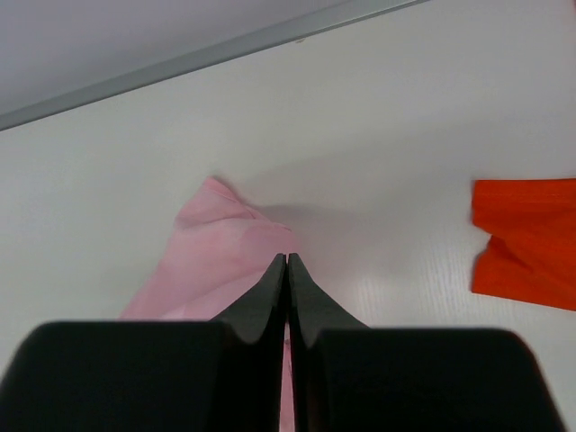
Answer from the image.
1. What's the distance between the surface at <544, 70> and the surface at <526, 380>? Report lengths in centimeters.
~37.9 centimetres
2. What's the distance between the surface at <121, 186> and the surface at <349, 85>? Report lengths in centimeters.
~31.1 centimetres
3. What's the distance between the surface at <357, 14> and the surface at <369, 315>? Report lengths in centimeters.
~31.4 centimetres
